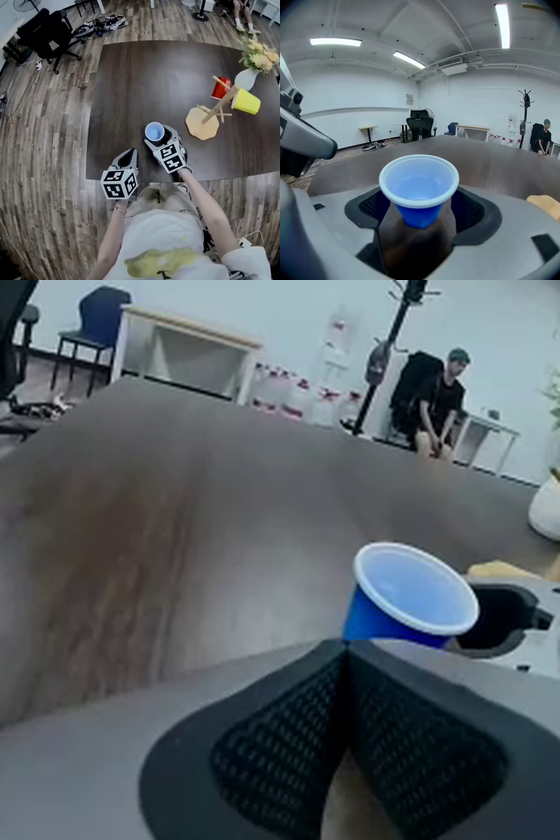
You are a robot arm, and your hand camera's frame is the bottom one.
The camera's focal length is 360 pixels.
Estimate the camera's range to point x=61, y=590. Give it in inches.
Estimated at 9 in.
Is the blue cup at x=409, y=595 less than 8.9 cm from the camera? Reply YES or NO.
NO
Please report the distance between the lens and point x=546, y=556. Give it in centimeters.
That's 48 cm.
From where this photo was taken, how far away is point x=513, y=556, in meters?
Approximately 0.44 m.
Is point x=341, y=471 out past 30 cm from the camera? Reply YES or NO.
YES
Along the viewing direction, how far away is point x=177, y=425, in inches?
Looks like 19 in.
